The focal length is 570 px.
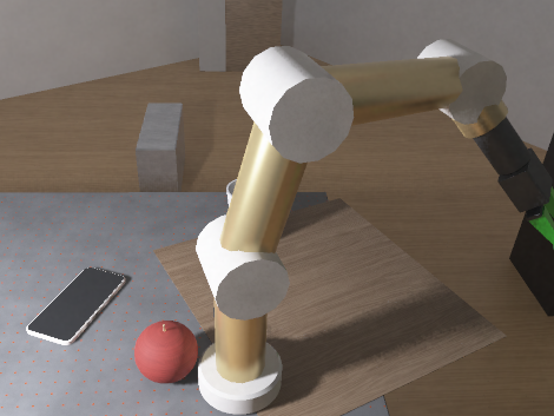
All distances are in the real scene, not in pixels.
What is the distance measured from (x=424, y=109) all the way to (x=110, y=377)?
0.520 m

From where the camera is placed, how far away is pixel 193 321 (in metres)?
0.825

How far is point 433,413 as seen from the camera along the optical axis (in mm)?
1571

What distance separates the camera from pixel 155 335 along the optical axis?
69.8cm

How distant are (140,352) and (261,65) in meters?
0.383

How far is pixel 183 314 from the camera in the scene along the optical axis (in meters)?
0.836

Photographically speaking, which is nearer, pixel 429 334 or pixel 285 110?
pixel 285 110

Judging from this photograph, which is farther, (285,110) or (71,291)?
(71,291)

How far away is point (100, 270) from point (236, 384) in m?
0.338

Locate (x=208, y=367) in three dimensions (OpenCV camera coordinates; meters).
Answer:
(-0.087, 0.201, 0.706)

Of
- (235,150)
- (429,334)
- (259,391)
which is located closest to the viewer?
(259,391)

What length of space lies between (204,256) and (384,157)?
7.777ft

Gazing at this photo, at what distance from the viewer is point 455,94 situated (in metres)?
0.687

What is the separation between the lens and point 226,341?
2.142ft

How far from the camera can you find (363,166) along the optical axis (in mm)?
2788

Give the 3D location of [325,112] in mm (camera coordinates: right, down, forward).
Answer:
(44, -85, 508)

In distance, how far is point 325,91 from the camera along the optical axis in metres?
0.496
